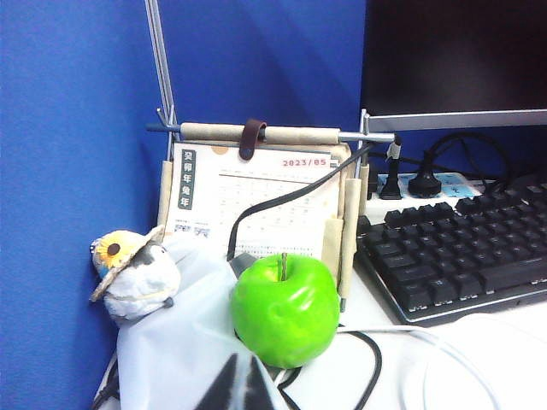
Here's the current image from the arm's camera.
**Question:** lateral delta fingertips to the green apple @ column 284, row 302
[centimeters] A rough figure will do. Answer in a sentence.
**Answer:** The arm's lateral step to align the jaws with the green apple @ column 284, row 302 is 1 cm right.

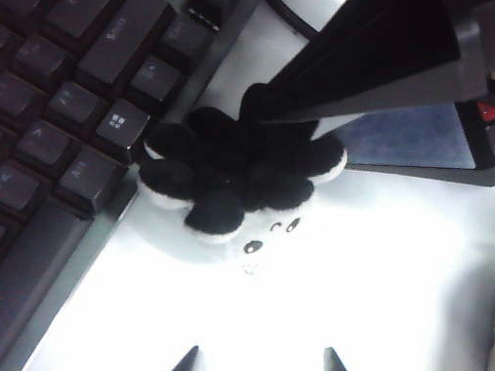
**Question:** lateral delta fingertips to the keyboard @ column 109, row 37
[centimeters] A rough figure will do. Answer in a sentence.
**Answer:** The arm's lateral step to align the jaws with the keyboard @ column 109, row 37 is 7 cm left.

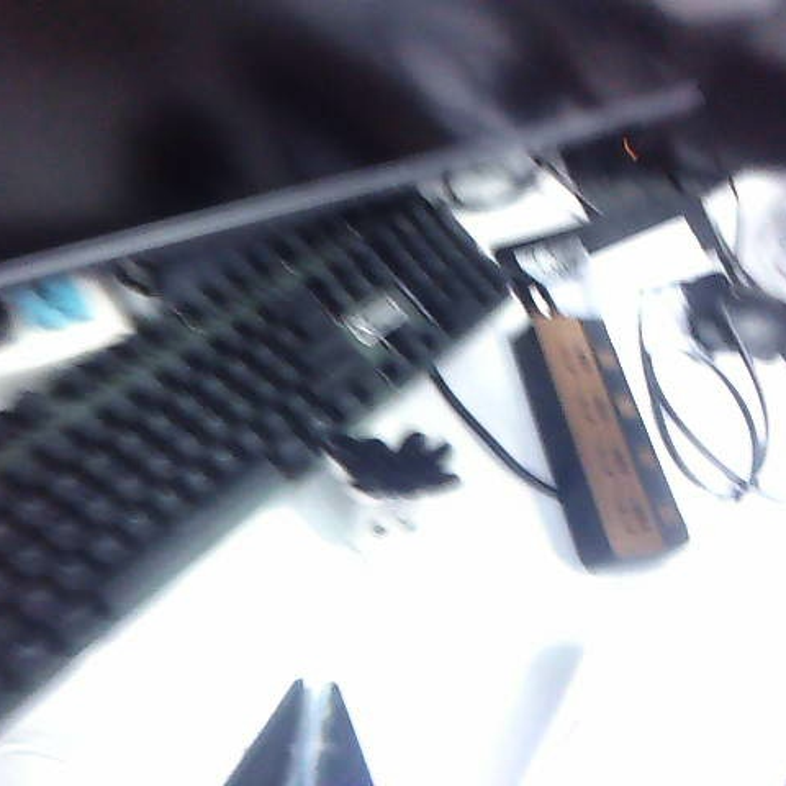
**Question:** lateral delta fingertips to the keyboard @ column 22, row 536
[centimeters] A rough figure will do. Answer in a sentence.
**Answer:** The arm's lateral step to align the jaws with the keyboard @ column 22, row 536 is 17 cm left.

